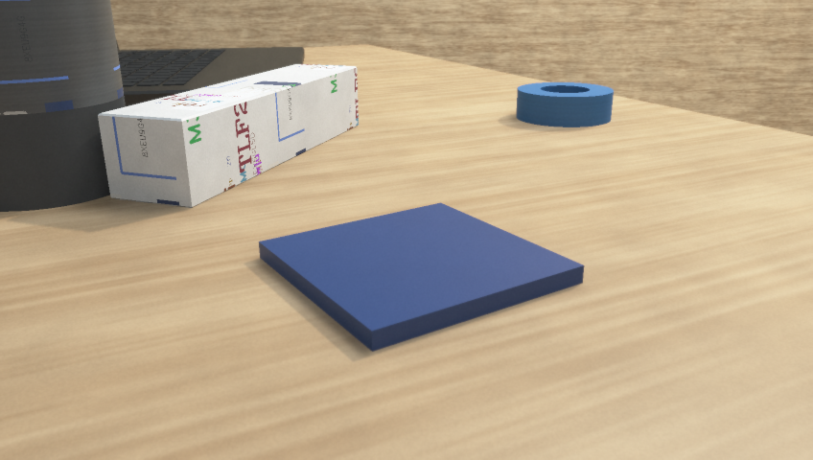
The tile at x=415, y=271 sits 0.214 meters from the camera.
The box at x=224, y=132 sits 0.309 meters from the camera.
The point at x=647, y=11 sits 2.383 meters from the camera.
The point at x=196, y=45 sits 2.532 meters from the camera.
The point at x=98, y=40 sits 0.295 meters from the camera.
